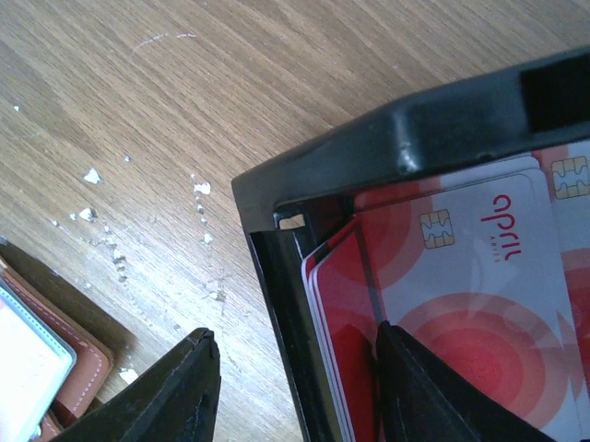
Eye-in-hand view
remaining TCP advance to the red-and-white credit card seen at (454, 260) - 0.024 meters
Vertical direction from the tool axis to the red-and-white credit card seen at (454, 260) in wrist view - Up
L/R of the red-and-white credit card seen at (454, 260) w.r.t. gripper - Right
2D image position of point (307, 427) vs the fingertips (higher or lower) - Lower
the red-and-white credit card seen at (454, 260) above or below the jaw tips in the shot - Above
